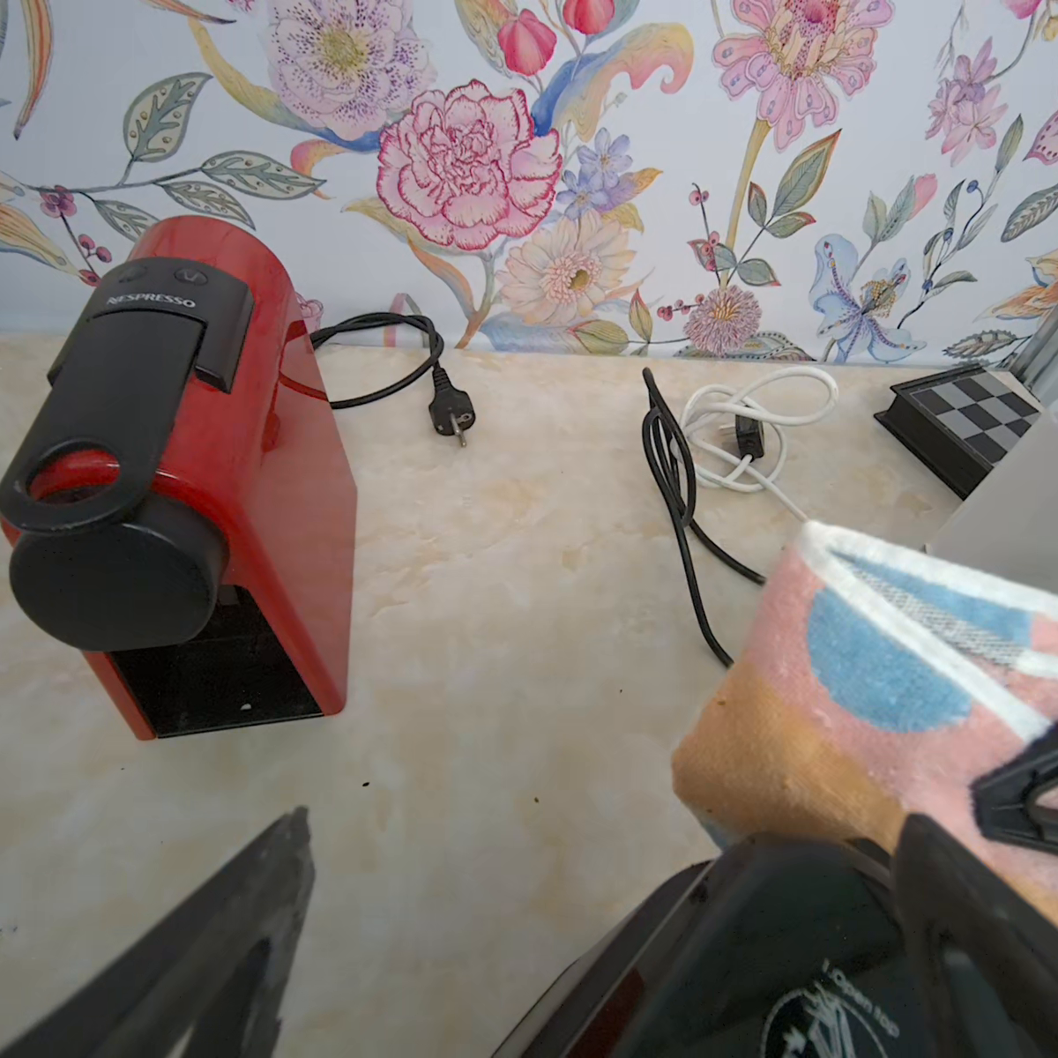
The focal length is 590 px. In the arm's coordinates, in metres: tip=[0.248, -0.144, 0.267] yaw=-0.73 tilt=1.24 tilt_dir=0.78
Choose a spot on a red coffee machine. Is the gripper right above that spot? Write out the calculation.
Red coffee machine: at (175, 494)
Spot straight below the gripper: (504, 1028)
Offset right in the picture ≈ -0.144 m
Offset up in the picture ≈ 0.123 m
Picture right, in the arm's axes = (cos(yaw), sin(yaw)) = (cos(-0.73), sin(-0.73)) = (0.745, -0.667)
Picture up, in the arm's axes = (-sin(yaw), cos(yaw)) = (0.667, 0.745)
Move = offset right × picture right + offset up × picture up = -0.144 × (0.745, -0.667) + 0.123 × (0.667, 0.745) = (-0.025, 0.188) m
New position = tip + move = (0.248, -0.144) + (-0.025, 0.188) = (0.223, 0.044) m
Distance to move = √((-0.025)² + 0.188²) = 0.190 m
Lined up (within 0.02 m)? 0.190 ≥ 0.02, so no
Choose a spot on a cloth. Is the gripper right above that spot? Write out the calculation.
Cloth: at (910, 663)
Spot straight below the gripper: (504, 1028)
Offset right in the picture ≈ 0.078 m
Offset up in the picture ≈ 0.046 m
Picture right, in the arm's axes = (cos(yaw), sin(yaw)) = (cos(-0.73), sin(-0.73)) = (0.745, -0.667)
Picture up, in the arm's axes = (-sin(yaw), cos(yaw)) = (0.667, 0.745)
Move = offset right × picture right + offset up × picture up = 0.078 × (0.745, -0.667) + 0.046 × (0.667, 0.745) = (0.089, -0.018) m
New position = tip + move = (0.248, -0.144) + (0.089, -0.018) = (0.337, -0.162) m
Distance to move = √(0.089² + (-0.018)²) = 0.091 m
Lined up (within 0.02 m)? 0.091 ≥ 0.02, so no
